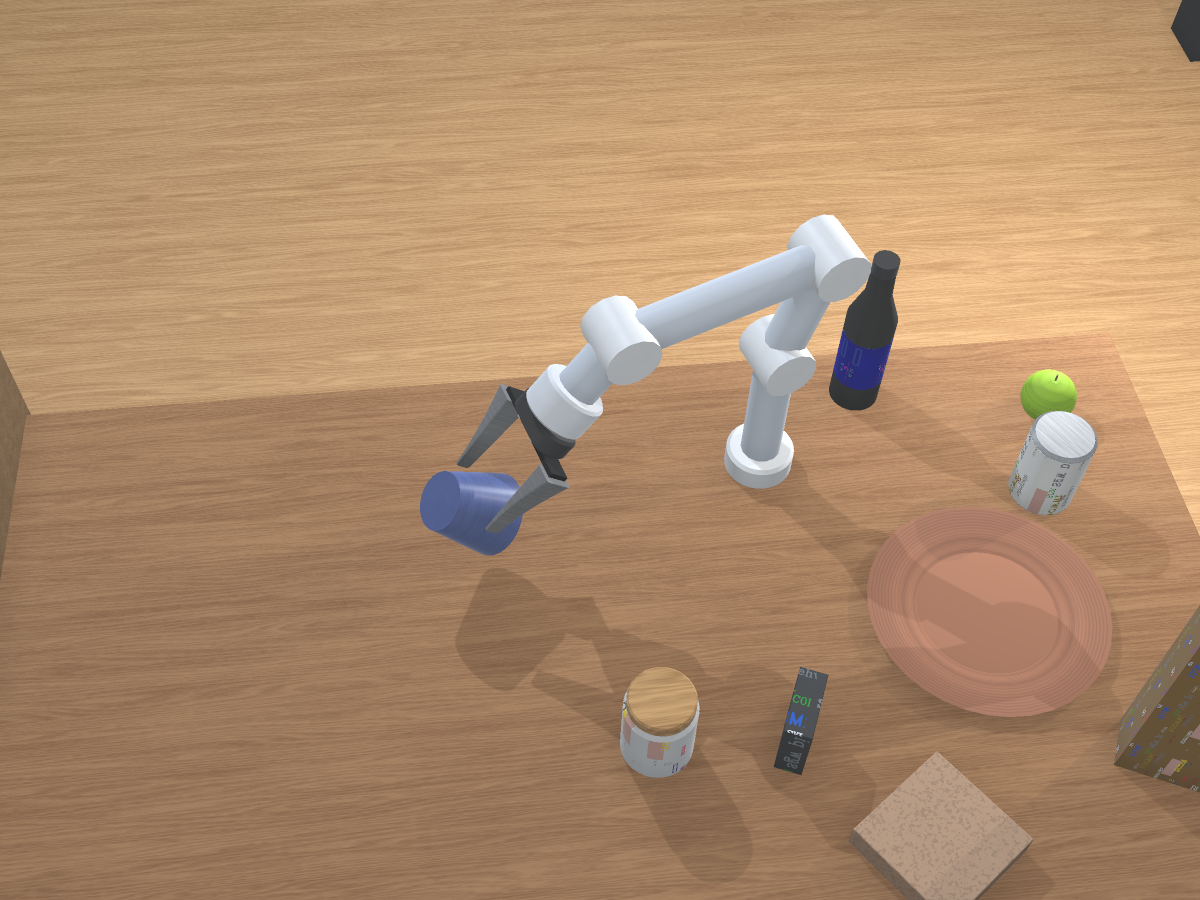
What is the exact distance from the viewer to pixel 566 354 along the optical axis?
267.5cm

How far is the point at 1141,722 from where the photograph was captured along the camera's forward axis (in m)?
1.407

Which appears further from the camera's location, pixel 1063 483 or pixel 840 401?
pixel 840 401

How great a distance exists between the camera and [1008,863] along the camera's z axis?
4.506ft

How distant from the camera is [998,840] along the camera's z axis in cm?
138.7

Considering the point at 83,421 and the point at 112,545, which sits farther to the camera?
the point at 83,421

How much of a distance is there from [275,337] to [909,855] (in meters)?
1.705

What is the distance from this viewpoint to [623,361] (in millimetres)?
1386

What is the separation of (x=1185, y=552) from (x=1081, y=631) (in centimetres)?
18.4

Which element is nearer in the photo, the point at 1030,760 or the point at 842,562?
the point at 1030,760

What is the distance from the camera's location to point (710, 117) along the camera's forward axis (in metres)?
3.095

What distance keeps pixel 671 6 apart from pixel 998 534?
206.6cm

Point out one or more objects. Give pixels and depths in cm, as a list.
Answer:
- box (801, 721): 140.2 cm
- bottle (867, 337): 164.4 cm

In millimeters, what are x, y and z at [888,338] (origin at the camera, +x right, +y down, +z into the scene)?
(335, -129, 1653)

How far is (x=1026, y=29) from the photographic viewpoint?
10.856 feet

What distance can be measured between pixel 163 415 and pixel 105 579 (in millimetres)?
234

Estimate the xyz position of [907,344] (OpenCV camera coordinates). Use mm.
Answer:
(585, -201, 2709)

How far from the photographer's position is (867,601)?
156.8 centimetres
